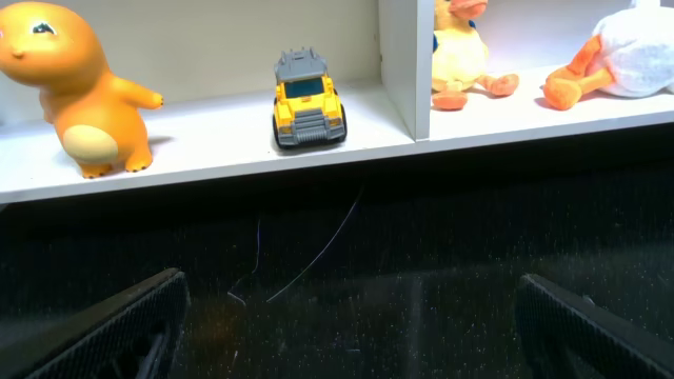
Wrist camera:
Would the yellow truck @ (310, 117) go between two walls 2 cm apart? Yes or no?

No

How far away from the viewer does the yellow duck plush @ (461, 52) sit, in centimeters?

32.5

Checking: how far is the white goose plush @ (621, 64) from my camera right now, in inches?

11.2

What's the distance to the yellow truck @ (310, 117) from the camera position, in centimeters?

27.8

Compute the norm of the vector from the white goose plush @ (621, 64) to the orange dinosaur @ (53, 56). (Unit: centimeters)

44.8

